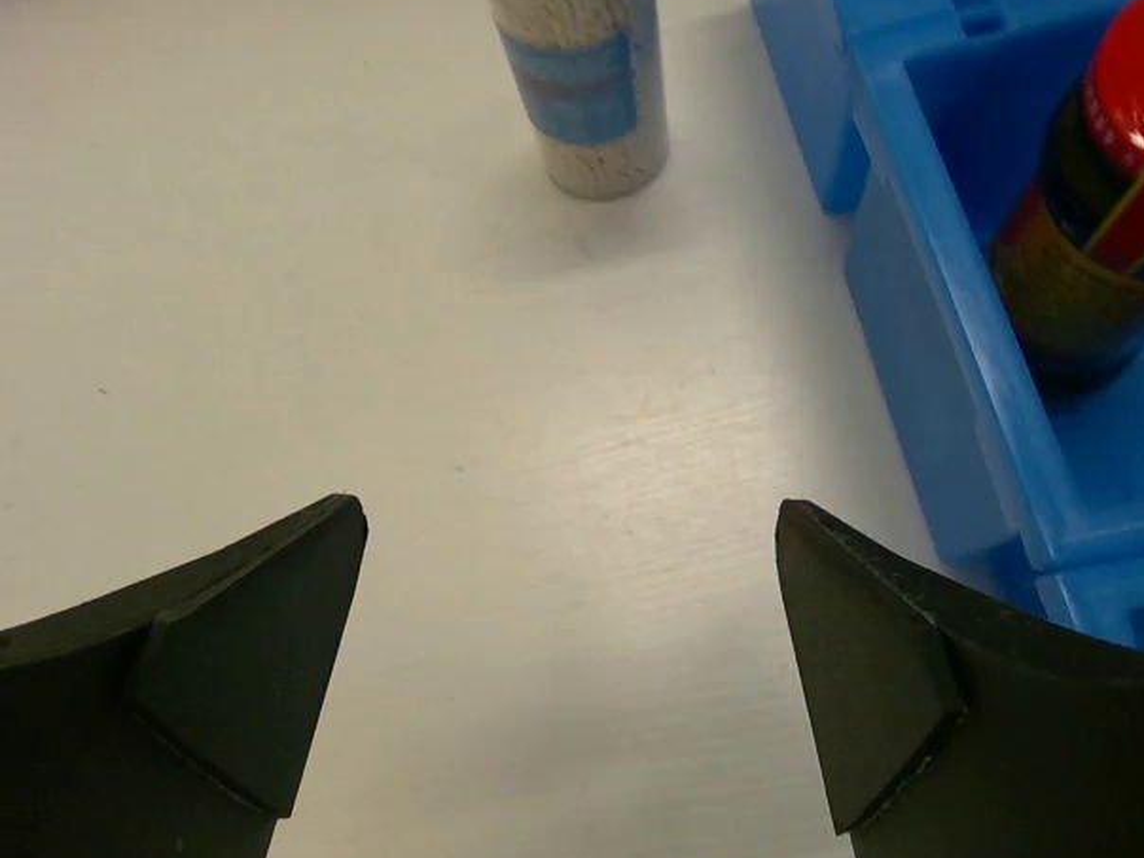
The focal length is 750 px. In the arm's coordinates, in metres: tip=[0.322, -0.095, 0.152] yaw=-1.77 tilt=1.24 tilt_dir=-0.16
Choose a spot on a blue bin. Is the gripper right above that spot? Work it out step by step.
Blue bin: at (923, 78)
Spot straight below the gripper: (624, 604)
Error right in the picture ~ 0.097 m
Error up in the picture ~ 0.134 m
Picture right, in the arm's axes = (cos(yaw), sin(yaw)) = (cos(-1.77), sin(-1.77)) = (-0.198, -0.980)
Picture up, in the arm's axes = (-sin(yaw), cos(yaw)) = (0.980, -0.198)
Move = error right * picture right + error up * picture up = 0.097 * (-0.198, -0.980) + 0.134 * (0.980, -0.198) = (0.112, -0.122) m
New position = tip + move = (0.322, -0.095) + (0.112, -0.122) = (0.434, -0.217) m
Length of the move = sqrt(0.112**2 + (-0.122)**2) = 0.166 m
Lined up (within 0.02 m)? 0.166 >= 0.02, so no
